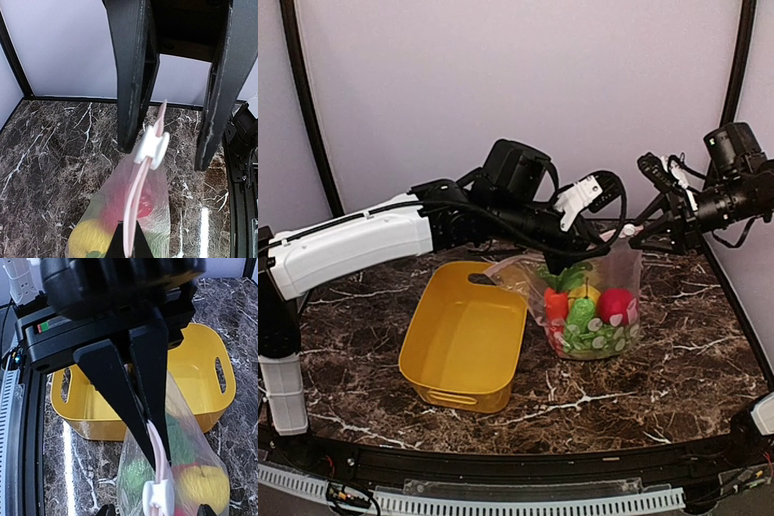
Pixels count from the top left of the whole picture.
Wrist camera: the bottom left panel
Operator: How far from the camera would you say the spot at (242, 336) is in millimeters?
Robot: 592
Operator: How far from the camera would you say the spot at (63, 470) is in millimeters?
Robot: 435
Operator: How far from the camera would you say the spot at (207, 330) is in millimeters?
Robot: 455
